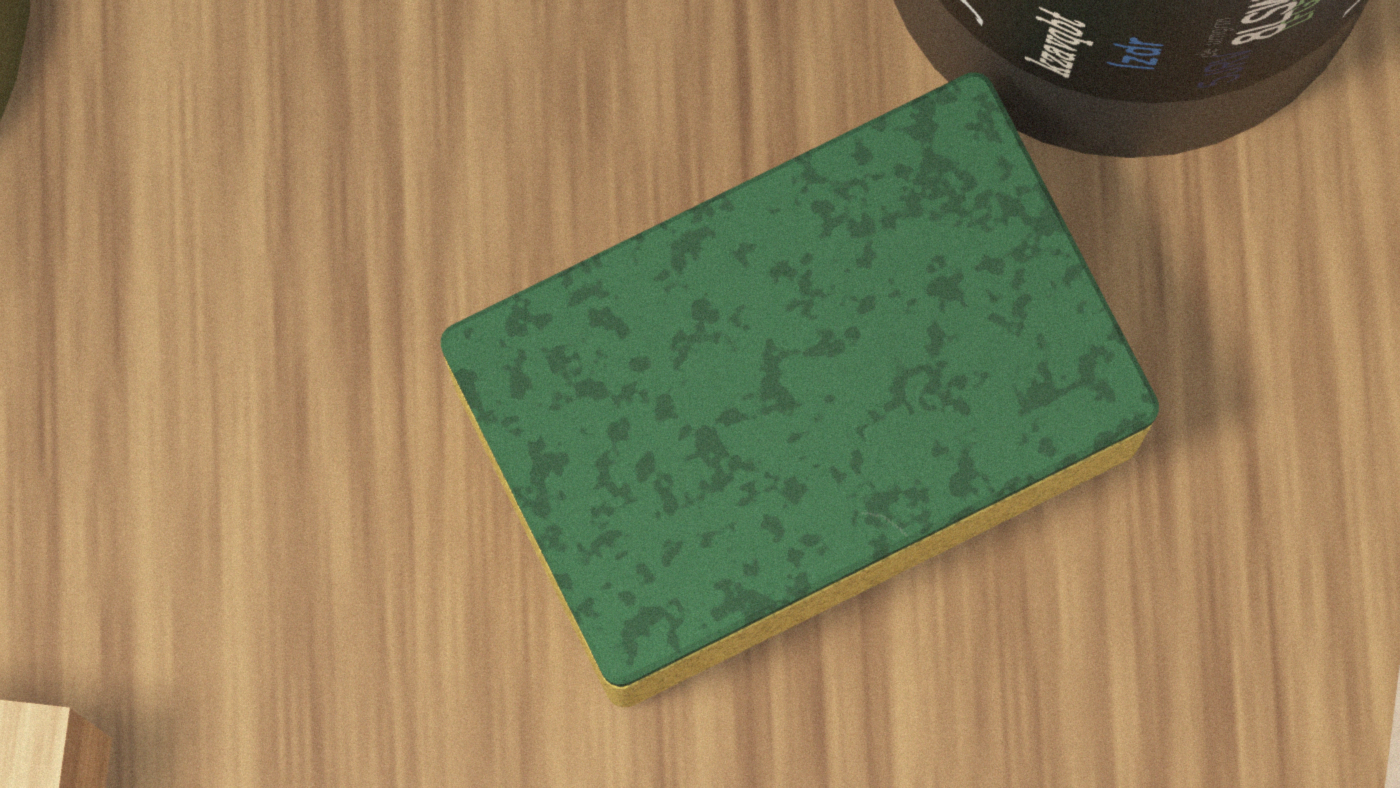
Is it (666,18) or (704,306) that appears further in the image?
(666,18)

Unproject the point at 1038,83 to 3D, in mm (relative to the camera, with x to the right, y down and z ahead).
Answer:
(56, -51, 732)

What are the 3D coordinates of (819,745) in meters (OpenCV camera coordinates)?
(0.020, 0.059, 0.749)

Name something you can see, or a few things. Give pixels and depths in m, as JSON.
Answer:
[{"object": "sponge", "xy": [800, 388], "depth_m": 0.720}]

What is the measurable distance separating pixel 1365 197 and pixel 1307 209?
10 millimetres

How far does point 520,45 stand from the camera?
2.527 ft

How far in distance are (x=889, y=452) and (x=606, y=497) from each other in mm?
46

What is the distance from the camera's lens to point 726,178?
76.6 cm

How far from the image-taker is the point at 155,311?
0.76 meters

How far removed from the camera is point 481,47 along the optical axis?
770 millimetres

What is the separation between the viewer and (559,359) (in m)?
0.72

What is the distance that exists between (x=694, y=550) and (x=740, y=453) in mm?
17

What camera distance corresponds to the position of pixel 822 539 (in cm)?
71.5

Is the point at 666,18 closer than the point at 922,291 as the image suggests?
No

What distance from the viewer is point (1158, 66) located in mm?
703

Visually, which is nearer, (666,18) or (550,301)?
(550,301)

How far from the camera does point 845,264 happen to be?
0.72 metres

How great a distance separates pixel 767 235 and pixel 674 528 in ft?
0.17
